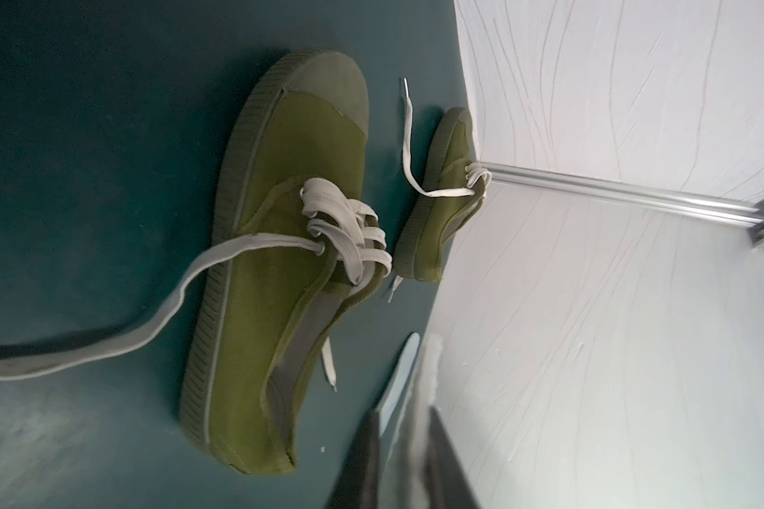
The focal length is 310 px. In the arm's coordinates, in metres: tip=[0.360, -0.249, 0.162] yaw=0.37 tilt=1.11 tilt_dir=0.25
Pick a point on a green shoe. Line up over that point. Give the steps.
Green shoe: pixel (456, 177)
Spot straight below the gripper: (125, 284)
Offset right in the picture ≈ 0.341 m
Offset up in the picture ≈ -0.054 m, ignoring height (the point only appears above the landing spot because of the viewpoint)
Picture right, in the arm's axes = (cos(yaw), sin(yaw)) = (cos(0.37), sin(0.37)) = (0.932, 0.362)
Picture up, in the arm's axes = (-sin(yaw), cos(yaw)) = (-0.362, 0.932)
Move = offset right × picture right + offset up × picture up = 0.341 × (0.932, 0.362) + (-0.054) × (-0.362, 0.932) = (0.337, 0.073) m
Goal = tip + move = (0.360, -0.249) + (0.337, 0.073) = (0.697, -0.176) m
Length of the move = √(0.337² + 0.073²) = 0.345 m
Lined up before moving (within 0.02 m)? 0.345 ≥ 0.02, so no
